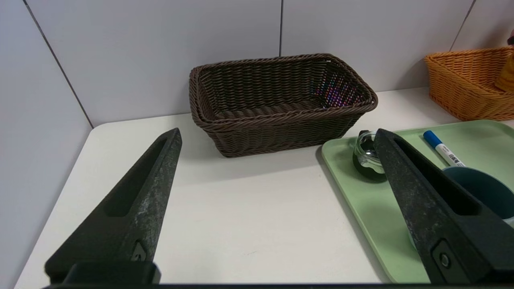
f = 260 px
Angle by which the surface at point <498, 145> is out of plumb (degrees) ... 90 degrees
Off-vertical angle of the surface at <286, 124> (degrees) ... 28 degrees
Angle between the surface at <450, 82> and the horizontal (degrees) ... 65 degrees
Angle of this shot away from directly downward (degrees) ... 49 degrees
